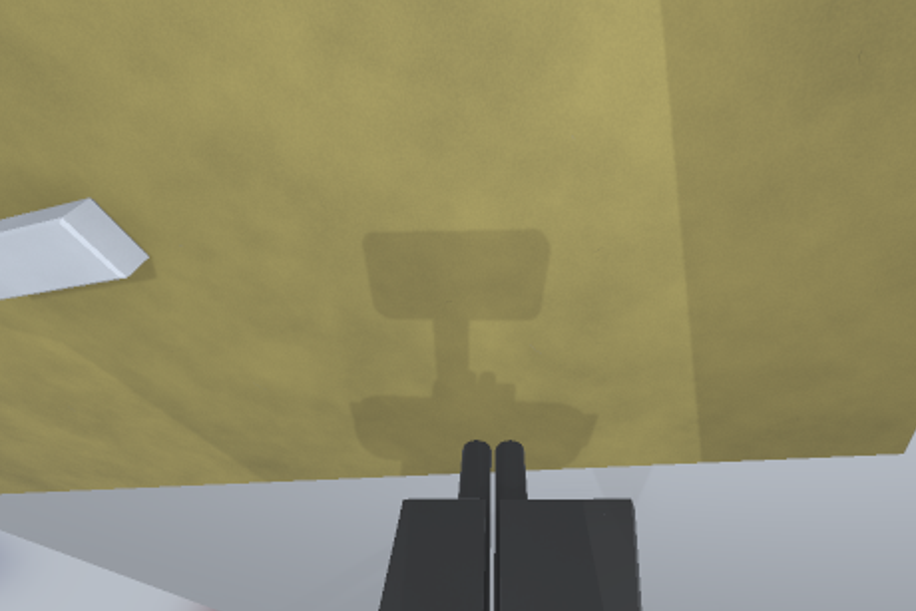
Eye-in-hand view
- fingers -> pixel <387, 255>: lateral, vertical, depth?
- Left 1.6 in, up 1.2 in and forward 3.1 in.
- fingers -> the block: lateral, vertical, depth?
- Left 6.4 in, up 1.4 in and forward 3.1 in.
- fingers -> pixel <867, 337>: lateral, vertical, depth?
- Right 5.7 in, up 0.2 in and forward 2.4 in.
- fingers -> pixel <194, 166>: lateral, vertical, depth?
- Left 4.1 in, up 2.6 in and forward 3.0 in.
